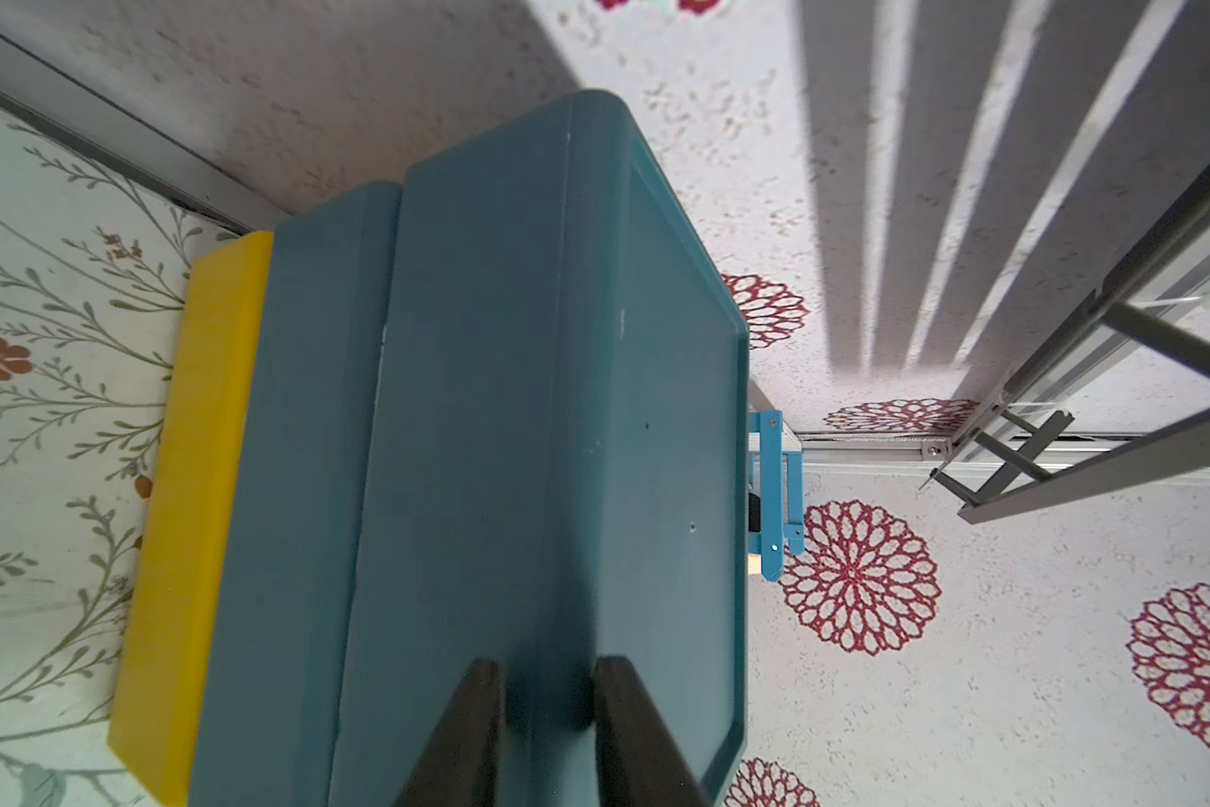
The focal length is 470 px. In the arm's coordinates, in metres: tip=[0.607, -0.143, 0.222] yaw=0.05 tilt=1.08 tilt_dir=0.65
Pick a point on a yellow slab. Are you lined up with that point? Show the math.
Yellow slab: at (189, 509)
Where the gripper would land, going straight down: (560, 680)
Error right in the image ≈ -0.008 m
Error up in the image ≈ 0.022 m
Image right, in the arm's axes = (cos(yaw), sin(yaw)) = (cos(0.05), sin(0.05)) = (0.999, 0.050)
Image up, in the arm's axes = (-sin(yaw), cos(yaw)) = (-0.050, 0.999)
Move = error right × image right + error up × image up = -0.008 × (0.999, 0.050) + 0.022 × (-0.050, 0.999) = (-0.009, 0.022) m
New position = tip + move = (0.607, -0.143) + (-0.009, 0.022) = (0.598, -0.121) m
Length of the move = √((-0.009)² + 0.022²) = 0.024 m
Lined up (within 0.02 m)? 0.024 ≥ 0.02, so no
